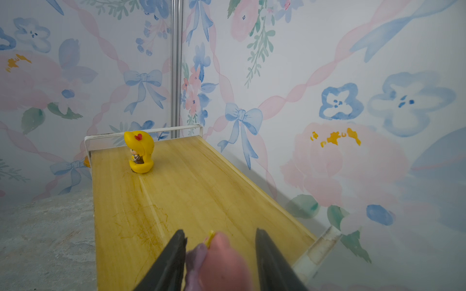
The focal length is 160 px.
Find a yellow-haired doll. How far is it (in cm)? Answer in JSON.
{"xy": [139, 141], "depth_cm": 21.2}
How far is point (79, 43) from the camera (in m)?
0.495
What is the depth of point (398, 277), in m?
0.237
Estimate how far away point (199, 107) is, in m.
0.613
